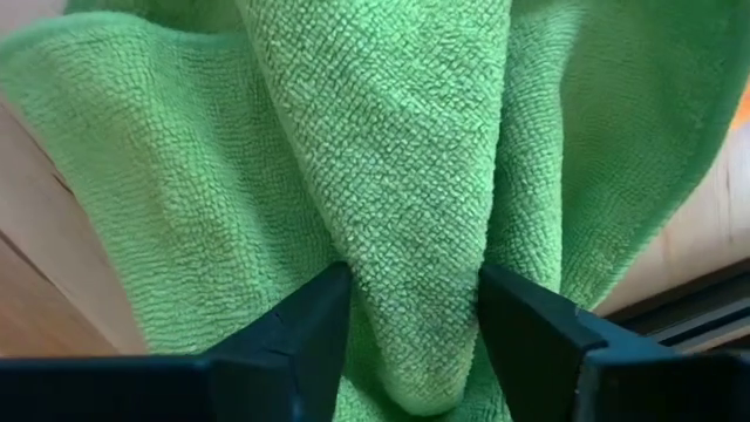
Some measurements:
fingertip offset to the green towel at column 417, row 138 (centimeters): left 0.2 / up 4.0 / back 0.1
